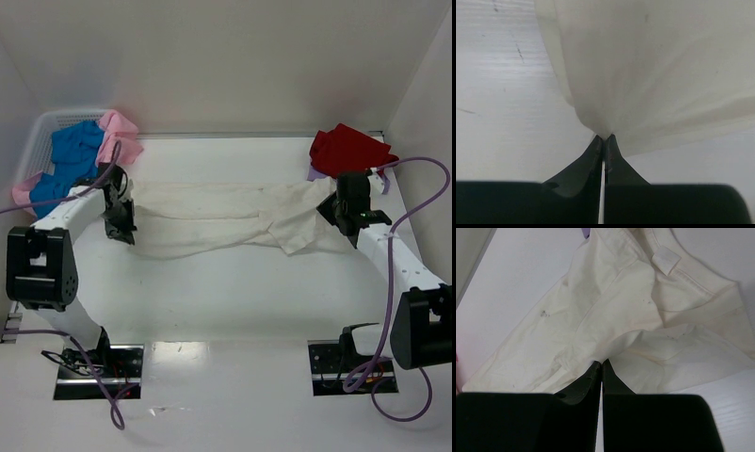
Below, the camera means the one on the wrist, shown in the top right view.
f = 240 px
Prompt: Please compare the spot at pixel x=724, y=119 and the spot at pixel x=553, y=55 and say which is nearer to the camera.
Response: The spot at pixel x=553, y=55

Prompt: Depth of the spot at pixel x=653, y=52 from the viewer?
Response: 17.3 cm

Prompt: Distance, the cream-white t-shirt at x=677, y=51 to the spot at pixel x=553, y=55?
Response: 8.9 cm

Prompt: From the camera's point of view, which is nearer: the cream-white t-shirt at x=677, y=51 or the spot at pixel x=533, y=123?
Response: The cream-white t-shirt at x=677, y=51

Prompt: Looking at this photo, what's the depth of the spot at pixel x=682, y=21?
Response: 16.1 cm

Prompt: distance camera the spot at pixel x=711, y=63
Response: 18.3 cm

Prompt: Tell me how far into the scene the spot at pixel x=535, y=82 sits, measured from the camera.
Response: 18.1 cm

